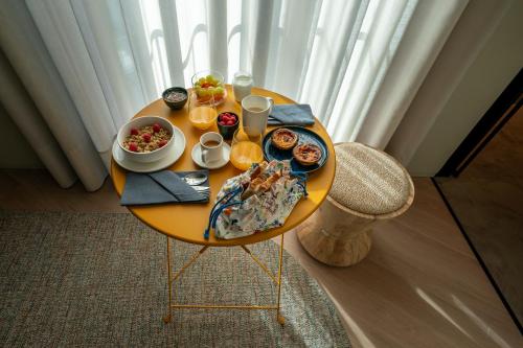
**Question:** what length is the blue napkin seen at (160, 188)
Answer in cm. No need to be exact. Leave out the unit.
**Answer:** 21

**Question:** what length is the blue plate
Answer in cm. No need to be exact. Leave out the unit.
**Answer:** 19

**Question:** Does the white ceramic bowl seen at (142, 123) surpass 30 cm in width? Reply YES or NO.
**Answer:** NO

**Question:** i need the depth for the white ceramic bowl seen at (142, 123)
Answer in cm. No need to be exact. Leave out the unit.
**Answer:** 103

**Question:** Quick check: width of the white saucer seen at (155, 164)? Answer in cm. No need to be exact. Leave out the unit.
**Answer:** 18

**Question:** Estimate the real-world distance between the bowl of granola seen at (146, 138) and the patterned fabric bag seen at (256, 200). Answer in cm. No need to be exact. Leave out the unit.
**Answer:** 36

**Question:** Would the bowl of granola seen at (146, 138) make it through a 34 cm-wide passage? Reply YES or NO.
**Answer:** YES

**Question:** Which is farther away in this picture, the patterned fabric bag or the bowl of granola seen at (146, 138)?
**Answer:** bowl of granola

